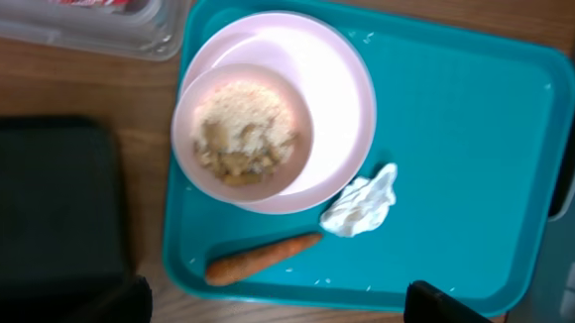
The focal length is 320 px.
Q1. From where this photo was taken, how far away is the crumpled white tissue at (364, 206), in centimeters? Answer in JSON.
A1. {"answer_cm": 32.8}

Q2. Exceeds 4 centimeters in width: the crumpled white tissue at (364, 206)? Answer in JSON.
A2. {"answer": true}

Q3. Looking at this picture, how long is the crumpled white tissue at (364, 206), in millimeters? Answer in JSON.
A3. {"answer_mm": 92}

